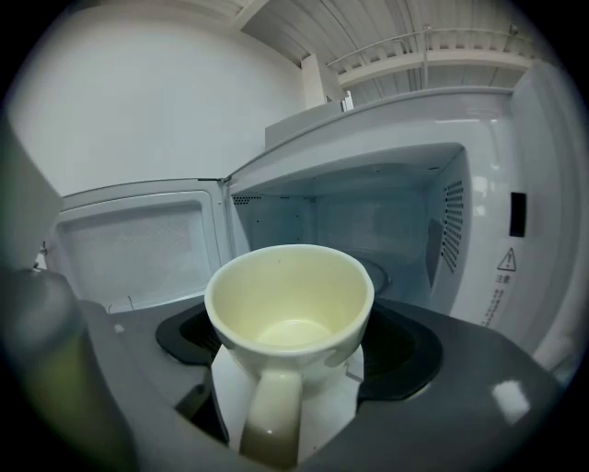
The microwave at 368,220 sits 0.314 m from the camera.
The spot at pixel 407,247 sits 0.255 m from the camera.
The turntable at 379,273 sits 0.247 m from the camera.
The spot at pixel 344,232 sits 0.357 m from the camera.
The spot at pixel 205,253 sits 0.205 m from the camera.
